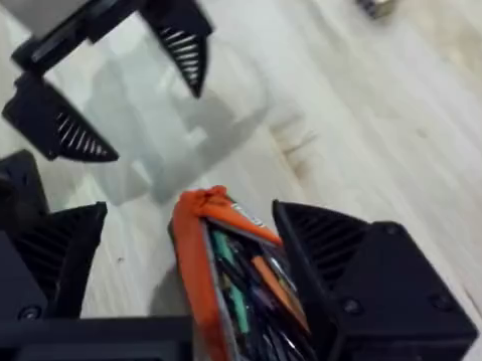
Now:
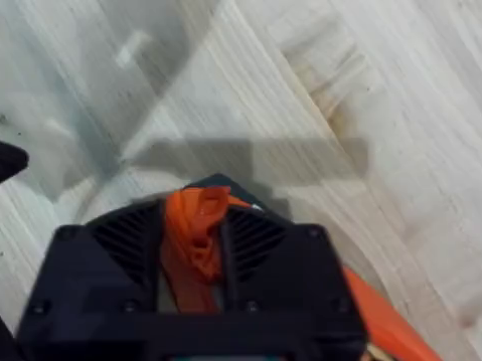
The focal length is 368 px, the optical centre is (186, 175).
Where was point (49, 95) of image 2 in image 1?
[130, 134]
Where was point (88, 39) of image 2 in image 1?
[159, 108]
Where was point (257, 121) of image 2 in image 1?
[248, 164]
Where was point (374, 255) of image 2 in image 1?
hidden
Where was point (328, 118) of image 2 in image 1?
[293, 168]
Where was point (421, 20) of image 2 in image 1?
[354, 120]
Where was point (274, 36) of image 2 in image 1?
[265, 119]
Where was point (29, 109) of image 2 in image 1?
[117, 140]
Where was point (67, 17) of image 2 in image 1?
[151, 96]
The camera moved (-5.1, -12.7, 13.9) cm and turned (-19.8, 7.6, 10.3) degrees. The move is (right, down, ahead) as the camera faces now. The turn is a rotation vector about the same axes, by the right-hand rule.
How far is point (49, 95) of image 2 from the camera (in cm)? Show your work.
In image 1: (130, 134)
Lens distortion: small
With the camera's turn undone = (130, 134) rotated by (19.8, -7.6, -10.3) degrees = (50, 9)
Disparity in y = 9 - 95 = -86 px
Pixels from centre = 9 - 175 = -166 px
Depth = (focal length × move down - pixels from centre × move ahead) / disparity = (368 × (-12.7) - (-166) × 13.9) / (-86) = (-4673.6 - (-2307.4)) / (-86) = -2366.2 / (-86) = 27.5 cm
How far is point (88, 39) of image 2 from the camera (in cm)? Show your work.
In image 1: (159, 108)
Lens distortion: small
With the camera's turn undone = (159, 108) rotated by (19.8, -7.6, -10.3) degrees = (75, -29)
Disparity in y = -29 - 39 = -68 px
Pixels from centre = -29 - 175 = -204 px
Depth = (focal length × move down - pixels from centre × move ahead) / disparity = (368 × (-12.7) - (-204) × 13.9) / (-68) = (-4673.6 - (-2835.6)) / (-68) = -1838 / (-68) = 27.0 cm
